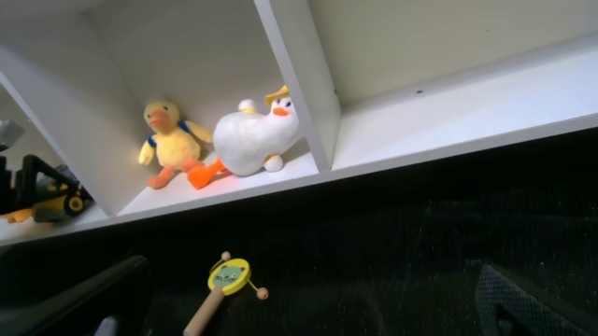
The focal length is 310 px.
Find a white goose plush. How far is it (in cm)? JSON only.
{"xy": [254, 135], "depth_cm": 34.3}
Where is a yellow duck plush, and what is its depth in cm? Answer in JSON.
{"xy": [175, 145], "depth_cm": 45.9}
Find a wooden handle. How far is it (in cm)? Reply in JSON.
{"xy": [202, 316], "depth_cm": 30.7}
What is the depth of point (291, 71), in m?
0.27
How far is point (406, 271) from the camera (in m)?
0.29
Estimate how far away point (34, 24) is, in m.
0.38
